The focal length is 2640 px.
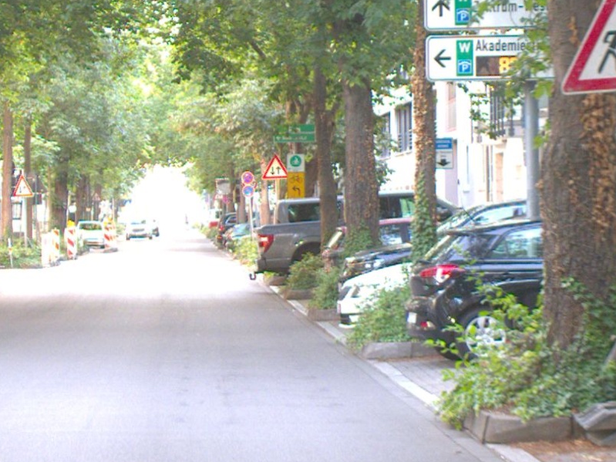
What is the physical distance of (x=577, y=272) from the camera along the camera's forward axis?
18.3 m

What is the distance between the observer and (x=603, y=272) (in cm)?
1817

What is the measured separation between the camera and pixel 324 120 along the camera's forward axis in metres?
61.5

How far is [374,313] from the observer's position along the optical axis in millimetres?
33386

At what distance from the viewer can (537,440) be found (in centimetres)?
1781

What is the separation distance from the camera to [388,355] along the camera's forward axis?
98.4ft

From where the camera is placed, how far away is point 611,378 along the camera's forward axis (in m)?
18.0

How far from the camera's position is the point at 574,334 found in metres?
18.3

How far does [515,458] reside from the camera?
688 inches
